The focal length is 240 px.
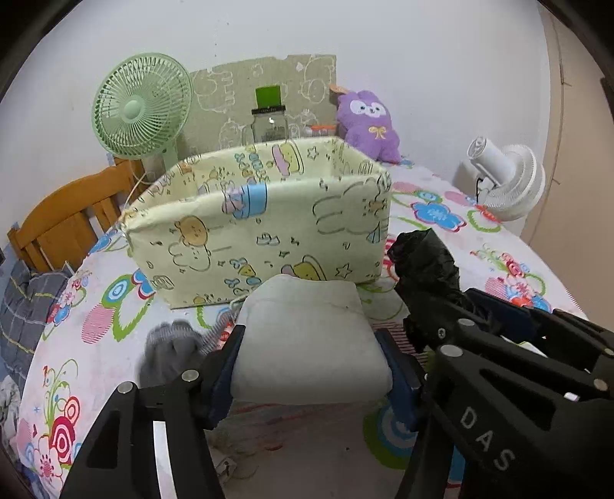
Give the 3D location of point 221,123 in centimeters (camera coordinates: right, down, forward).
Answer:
(-22.7, -37.3, 49.3)

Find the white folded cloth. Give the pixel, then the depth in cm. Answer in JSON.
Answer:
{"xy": [307, 337], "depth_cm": 10.2}

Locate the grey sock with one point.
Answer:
(169,349)

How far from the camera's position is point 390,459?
95 mm

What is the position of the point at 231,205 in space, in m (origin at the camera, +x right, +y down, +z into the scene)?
(-0.046, -0.037, 0.131)

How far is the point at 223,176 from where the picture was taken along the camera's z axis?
25.3cm

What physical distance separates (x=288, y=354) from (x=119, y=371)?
168 mm

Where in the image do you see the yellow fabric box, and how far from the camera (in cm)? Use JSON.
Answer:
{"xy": [260, 223], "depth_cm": 14.4}

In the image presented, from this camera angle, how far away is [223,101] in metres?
0.46

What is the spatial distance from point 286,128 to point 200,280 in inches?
15.68

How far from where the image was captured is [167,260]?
0.15 metres

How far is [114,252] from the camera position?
11.03 inches

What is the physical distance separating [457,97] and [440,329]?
2.692ft

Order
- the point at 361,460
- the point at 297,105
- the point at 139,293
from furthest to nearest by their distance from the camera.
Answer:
the point at 297,105, the point at 139,293, the point at 361,460

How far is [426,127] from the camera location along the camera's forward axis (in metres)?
0.57

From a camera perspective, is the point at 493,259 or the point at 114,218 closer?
the point at 493,259

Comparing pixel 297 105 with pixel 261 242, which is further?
pixel 297 105

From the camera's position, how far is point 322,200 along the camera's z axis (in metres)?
0.14

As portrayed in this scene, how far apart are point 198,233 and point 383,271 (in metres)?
0.16

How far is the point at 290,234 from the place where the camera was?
15.2cm
